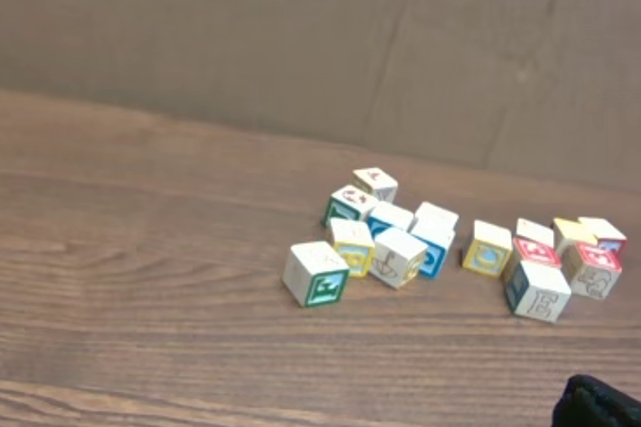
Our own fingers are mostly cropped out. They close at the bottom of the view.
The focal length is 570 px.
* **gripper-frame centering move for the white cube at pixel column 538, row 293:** Right: 0.204 m, down: 0.160 m
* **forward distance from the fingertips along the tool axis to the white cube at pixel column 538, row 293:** 0.263 m
